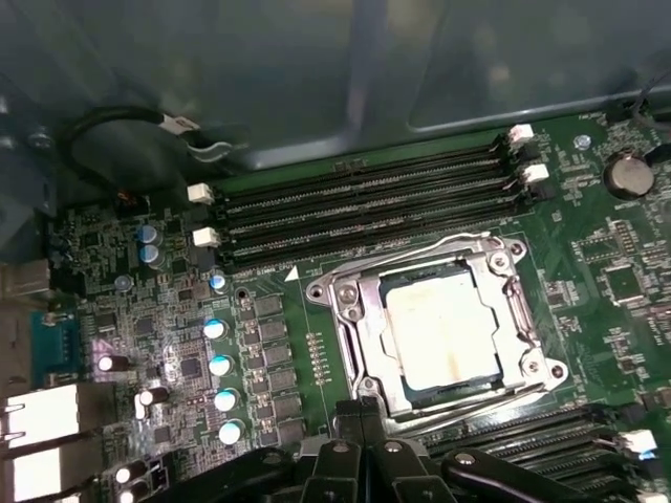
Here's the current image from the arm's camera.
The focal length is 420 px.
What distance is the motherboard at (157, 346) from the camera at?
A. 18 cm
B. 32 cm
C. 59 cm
A. 18 cm
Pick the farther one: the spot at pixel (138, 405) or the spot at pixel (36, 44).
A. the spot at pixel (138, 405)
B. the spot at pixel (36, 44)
A. the spot at pixel (138, 405)
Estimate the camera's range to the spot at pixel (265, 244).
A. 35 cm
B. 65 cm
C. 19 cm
C. 19 cm
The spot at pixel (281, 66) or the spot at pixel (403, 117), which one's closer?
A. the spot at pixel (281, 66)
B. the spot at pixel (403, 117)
A. the spot at pixel (281, 66)
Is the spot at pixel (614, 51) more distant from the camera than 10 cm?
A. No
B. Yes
B. Yes
